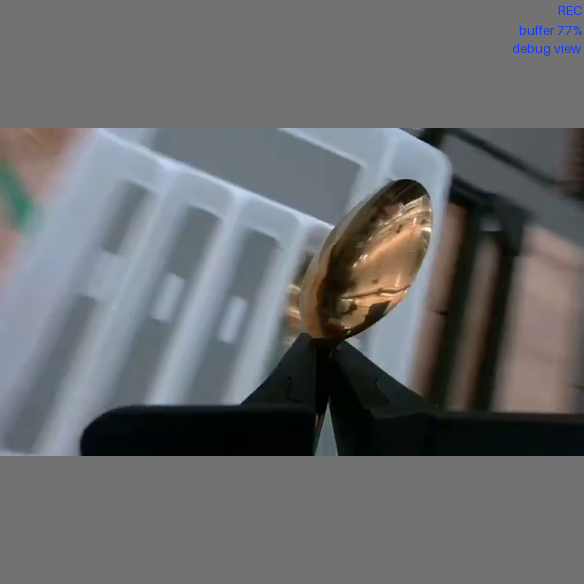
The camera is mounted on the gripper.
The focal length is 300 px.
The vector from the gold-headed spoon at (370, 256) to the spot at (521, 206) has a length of 37.5 cm.
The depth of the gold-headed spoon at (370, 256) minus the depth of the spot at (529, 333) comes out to -25.7 cm.
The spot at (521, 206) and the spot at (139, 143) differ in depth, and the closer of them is the spot at (139, 143).
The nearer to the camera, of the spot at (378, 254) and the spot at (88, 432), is the spot at (88, 432).
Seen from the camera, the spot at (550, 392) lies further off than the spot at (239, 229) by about 5.8 cm.
